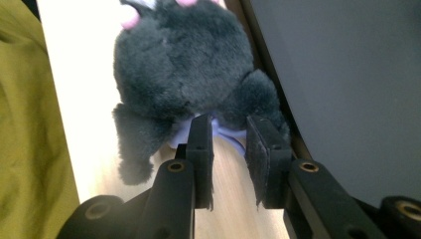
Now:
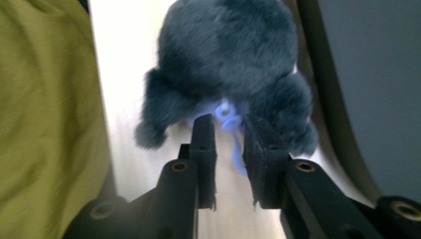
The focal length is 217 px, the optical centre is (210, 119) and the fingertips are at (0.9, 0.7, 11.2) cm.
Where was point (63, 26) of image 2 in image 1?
[28, 53]
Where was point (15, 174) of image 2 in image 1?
out of view
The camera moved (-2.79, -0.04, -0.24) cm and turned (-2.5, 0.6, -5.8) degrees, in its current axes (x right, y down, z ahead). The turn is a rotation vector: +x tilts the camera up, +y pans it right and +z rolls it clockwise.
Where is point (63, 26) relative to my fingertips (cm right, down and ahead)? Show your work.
Same point in image 1: (28, 53)
Lens distortion: small
With the camera's turn undone = (28, 53) rotated by (2.5, -0.6, 5.8) degrees = (29, 23)
Shift in x = 29 - 63 = -34 px
Pixels from centre = 29 - 210 = -181 px
Depth = (focal length * move right - pixels from centre * move ahead) / shift = (217 * (-2.79) - (-181) * (-0.24)) / (-34) = (-605.43 - 43.44) / (-34) = -648.87 / (-34) = 19.1 cm
Right of the camera ~ -13.1 cm
Down from the camera ~ -8.3 cm
Offset = (right, down, depth) - fingertips = (-13.1, -8.3, 19.1) - (0.9, 0.7, 11.2) = (-14.0, -9.0, 7.9) cm
Is that point where the fingertips would close? no
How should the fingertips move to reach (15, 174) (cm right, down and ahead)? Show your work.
Same point in image 1: out of view, so can't triangulate
Estimated depth ~ 18.5 cm
Right of the camera ~ -16.8 cm
Down from the camera ~ 4.8 cm
Offset = (right, down, depth) - fingertips = (-16.8, 4.8, 18.5) - (0.9, 0.7, 11.2) = (-17.7, 4.1, 7.3) cm
Is that point where the fingertips would close? no
